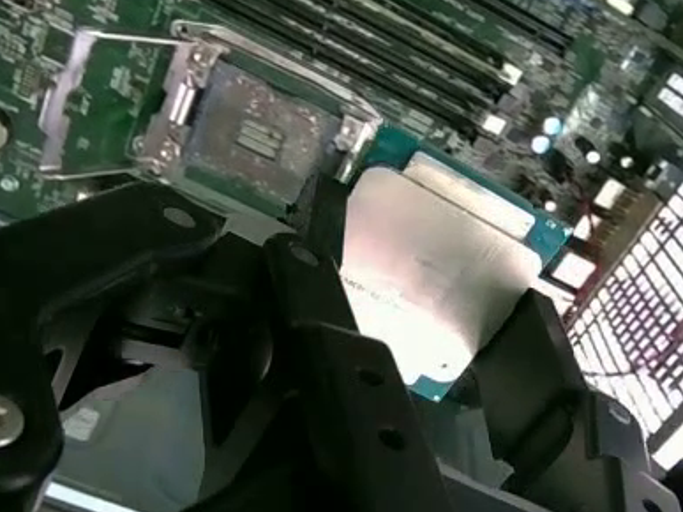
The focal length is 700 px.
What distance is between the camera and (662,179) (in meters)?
0.29

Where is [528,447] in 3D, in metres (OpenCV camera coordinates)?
(0.034, 0.035, 0.125)

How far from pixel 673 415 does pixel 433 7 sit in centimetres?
18.5

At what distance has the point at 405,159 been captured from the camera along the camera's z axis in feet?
0.45

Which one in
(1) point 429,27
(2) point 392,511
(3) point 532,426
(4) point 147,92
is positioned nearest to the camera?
(2) point 392,511

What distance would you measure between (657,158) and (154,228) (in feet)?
0.86

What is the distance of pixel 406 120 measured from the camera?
0.32 meters

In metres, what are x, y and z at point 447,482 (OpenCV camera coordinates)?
(0.013, 0.028, 0.083)

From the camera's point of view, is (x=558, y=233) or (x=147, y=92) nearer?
(x=558, y=233)

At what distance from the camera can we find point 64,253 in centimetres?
8.7

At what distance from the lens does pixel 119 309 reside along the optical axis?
0.324 ft

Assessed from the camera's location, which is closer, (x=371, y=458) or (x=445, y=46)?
(x=371, y=458)

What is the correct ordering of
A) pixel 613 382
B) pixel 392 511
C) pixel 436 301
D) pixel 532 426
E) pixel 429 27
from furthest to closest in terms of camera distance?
pixel 429 27 → pixel 613 382 → pixel 436 301 → pixel 532 426 → pixel 392 511

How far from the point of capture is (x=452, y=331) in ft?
0.50

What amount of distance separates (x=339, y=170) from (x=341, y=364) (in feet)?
0.81

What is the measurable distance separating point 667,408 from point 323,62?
0.638 feet

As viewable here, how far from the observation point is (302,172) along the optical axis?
0.33 metres

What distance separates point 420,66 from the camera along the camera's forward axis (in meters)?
0.30

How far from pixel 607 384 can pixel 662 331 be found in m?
0.03

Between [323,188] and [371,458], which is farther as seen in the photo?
[323,188]

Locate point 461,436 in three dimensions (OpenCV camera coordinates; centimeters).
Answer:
(5.6, 8.4, 31.8)

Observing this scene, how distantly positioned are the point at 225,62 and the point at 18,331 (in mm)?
251

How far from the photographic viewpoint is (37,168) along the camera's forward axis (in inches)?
13.32
